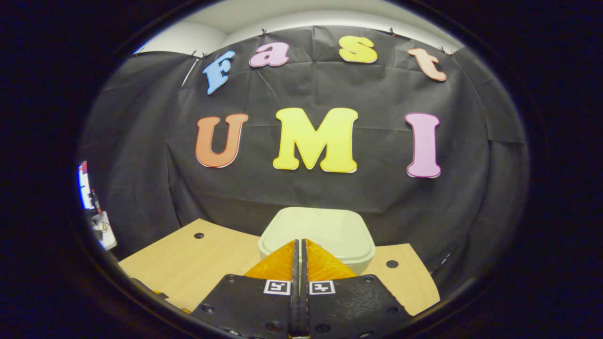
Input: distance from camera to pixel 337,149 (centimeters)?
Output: Approximately 58.7 cm.
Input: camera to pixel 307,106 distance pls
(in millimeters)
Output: Approximately 595 mm.
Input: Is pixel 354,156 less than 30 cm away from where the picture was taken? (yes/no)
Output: No.
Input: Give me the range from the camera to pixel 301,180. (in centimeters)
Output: Approximately 63.5 cm.
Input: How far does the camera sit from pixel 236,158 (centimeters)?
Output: Approximately 65.3 cm.
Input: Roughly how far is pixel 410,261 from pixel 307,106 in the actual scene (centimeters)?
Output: Approximately 89.7 cm.
